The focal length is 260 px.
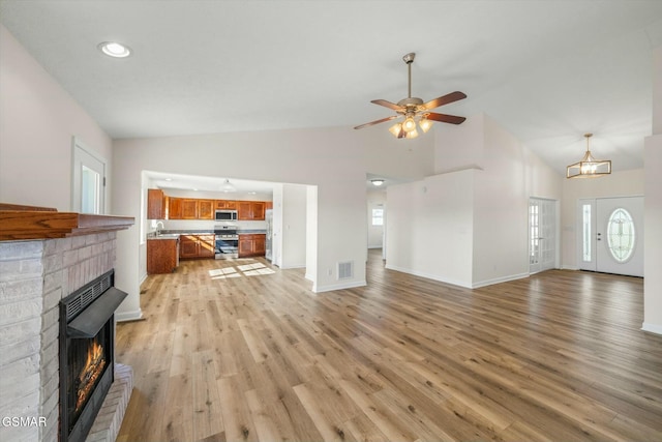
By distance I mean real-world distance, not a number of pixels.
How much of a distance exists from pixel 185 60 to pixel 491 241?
232 inches

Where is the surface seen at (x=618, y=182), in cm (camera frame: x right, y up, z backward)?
(715, 95, -657)

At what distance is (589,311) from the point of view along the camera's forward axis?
12.8 ft

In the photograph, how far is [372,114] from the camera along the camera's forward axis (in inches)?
173

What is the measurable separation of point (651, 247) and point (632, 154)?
405 cm

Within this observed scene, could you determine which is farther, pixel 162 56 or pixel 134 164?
pixel 134 164

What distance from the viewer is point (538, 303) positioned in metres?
4.23

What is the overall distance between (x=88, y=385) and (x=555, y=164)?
9.33m

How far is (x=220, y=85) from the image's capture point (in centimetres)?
250

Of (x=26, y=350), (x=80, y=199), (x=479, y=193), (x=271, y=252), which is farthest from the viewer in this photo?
(x=271, y=252)

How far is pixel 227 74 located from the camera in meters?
2.33

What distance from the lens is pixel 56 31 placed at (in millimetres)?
1539

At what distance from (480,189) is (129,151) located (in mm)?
5950

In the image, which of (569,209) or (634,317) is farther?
(569,209)

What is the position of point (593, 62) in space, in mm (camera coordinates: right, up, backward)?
(3523, 2126, -3547)

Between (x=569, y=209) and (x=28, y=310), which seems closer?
(x=28, y=310)

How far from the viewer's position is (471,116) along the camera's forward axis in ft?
17.8

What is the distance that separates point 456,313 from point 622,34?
3841mm

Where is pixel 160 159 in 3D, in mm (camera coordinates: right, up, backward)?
(-2312, 829, -3588)

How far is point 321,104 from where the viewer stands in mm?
3576

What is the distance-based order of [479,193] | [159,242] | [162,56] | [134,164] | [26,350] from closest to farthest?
[26,350]
[162,56]
[134,164]
[479,193]
[159,242]

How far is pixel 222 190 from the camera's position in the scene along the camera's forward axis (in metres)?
8.84

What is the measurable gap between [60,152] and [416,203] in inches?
239
